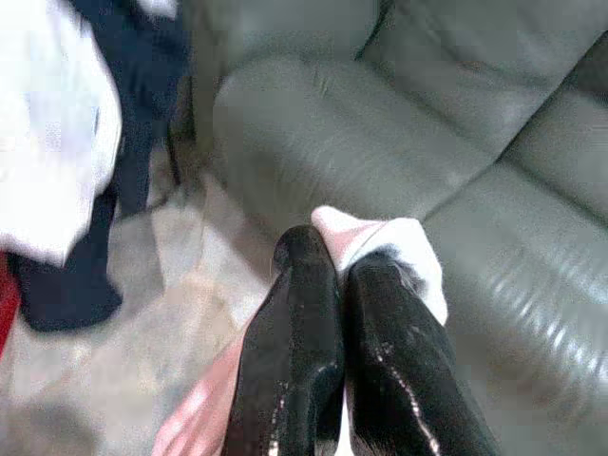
Query: What's the distance to the spot at pixel 515,117 from the camera position? Answer in cm. Just the number.
Result: 100.8
Query: Looking at this photo, what's the depth of the spot at pixel 439,160? Answer in cm. Just the number.
Result: 87.6
Query: What's the z-distance of the spot at pixel 355,300 from the camera? Answer in cm. Just the number.
Result: 7.0
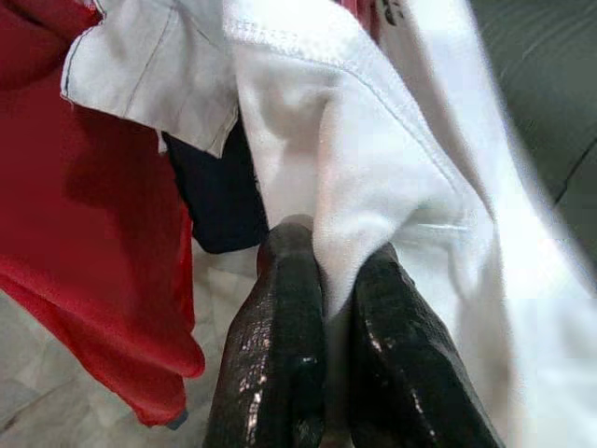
Query: What's the distance to the spot at pixel 477,221 from the camera position? Answer in cm. Just the number.
Result: 10.5
Query: Looking at this photo, what's the depth of the spot at pixel 171,347? Answer in cm. Just the number.
Result: 38.2
Query: What's the z-distance of the spot at pixel 94,46 from the camera? Answer in cm. Just the number.
Result: 18.9
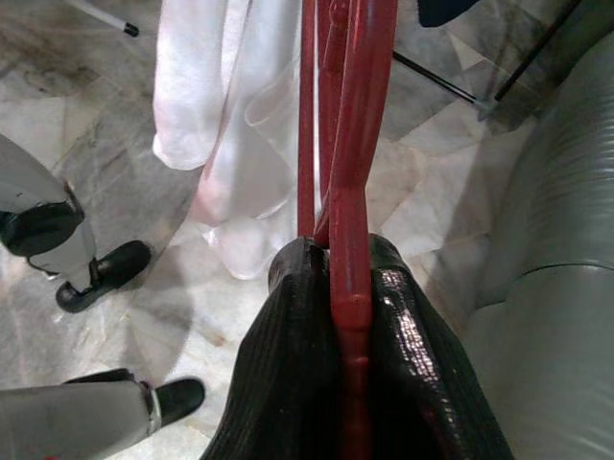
Query: What's the distance to the spot at pixel 503,108 from the camera position? Answer in cm. Just the number.
Result: 108.8
Query: Looking at this photo, what's the depth of the spot at pixel 555,385? Answer in cm. Just the number.
Result: 46.4
Query: What's the z-distance of the spot at pixel 195,246 from the camera? Answer in cm. Just the number.
Result: 82.2
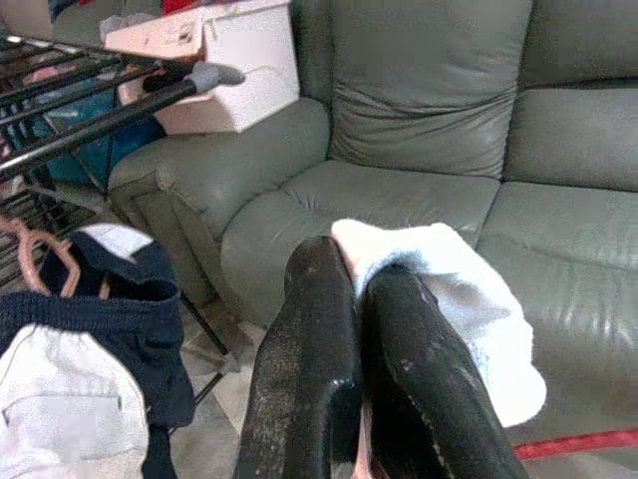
Query: What's the distance to the spot at pixel 227,403 from the camera position? Answer in cm. Just the number.
Result: 106.0
Query: Looking at this photo, what's the depth of the spot at pixel 424,129? Answer in cm. Just the number.
Result: 107.5
Query: What's the z-distance of the spot at pixel 245,156 from the camera? Answer in cm. Just the number.
Result: 100.2
